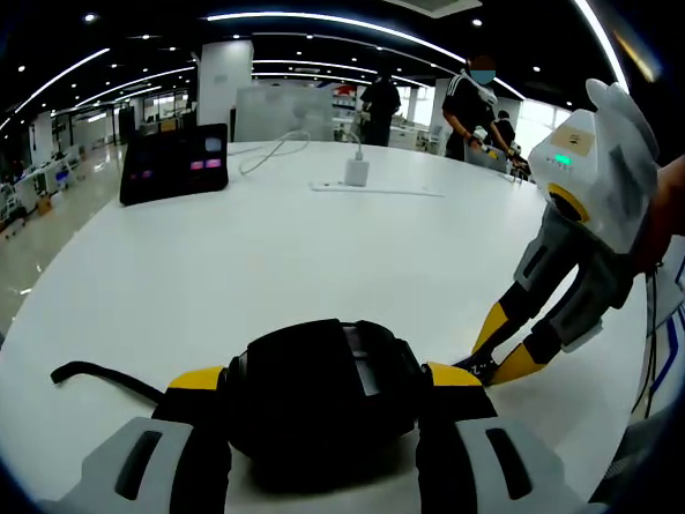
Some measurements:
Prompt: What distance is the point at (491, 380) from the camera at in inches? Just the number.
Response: 5.6

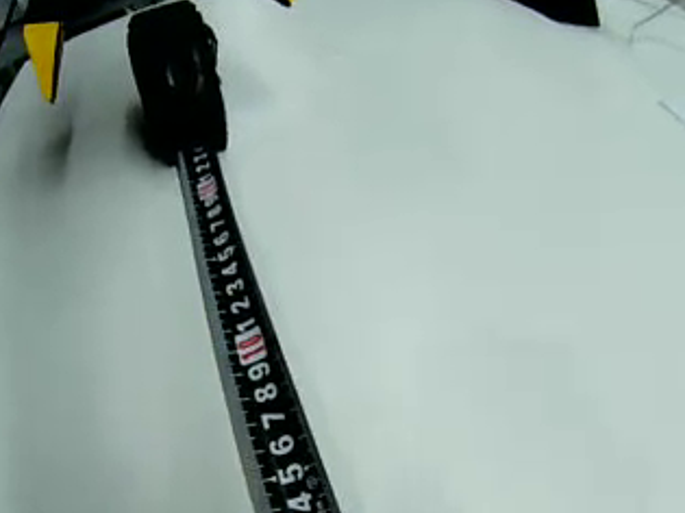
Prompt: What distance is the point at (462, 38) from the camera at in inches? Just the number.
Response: 14.0

